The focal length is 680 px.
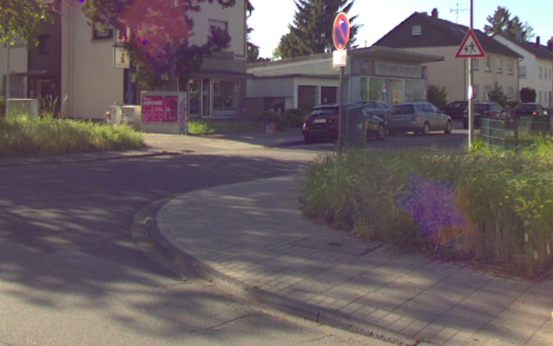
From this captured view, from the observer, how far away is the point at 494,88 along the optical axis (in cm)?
6953

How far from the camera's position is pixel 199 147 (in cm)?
2259

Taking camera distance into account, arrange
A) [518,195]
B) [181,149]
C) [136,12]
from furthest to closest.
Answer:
[136,12] → [181,149] → [518,195]

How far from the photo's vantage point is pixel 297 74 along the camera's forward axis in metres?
44.7

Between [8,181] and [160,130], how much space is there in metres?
14.5

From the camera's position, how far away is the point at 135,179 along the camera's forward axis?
13.0m

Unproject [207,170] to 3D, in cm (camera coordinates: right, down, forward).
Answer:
(-151, -5, 1496)

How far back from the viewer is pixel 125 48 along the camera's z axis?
28.0 metres

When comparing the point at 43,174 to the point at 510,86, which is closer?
the point at 43,174

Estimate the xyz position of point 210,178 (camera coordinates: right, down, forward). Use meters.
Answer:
(-1.32, 0.11, 13.62)

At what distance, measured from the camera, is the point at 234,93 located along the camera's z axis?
126 feet

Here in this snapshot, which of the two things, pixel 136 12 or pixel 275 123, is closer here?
pixel 136 12

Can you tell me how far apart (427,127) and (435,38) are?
34.2m

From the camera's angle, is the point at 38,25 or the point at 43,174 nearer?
the point at 43,174

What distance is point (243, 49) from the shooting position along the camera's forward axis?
1532 inches

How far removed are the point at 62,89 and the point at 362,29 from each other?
108ft

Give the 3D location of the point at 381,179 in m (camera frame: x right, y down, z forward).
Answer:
(1.31, 0.06, 8.91)

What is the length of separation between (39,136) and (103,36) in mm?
16553

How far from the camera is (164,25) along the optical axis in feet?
91.9

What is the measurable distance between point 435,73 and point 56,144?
50.1 m

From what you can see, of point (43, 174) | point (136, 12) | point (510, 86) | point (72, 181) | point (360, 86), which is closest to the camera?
point (72, 181)

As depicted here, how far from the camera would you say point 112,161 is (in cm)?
1752

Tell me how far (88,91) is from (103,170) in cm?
2014
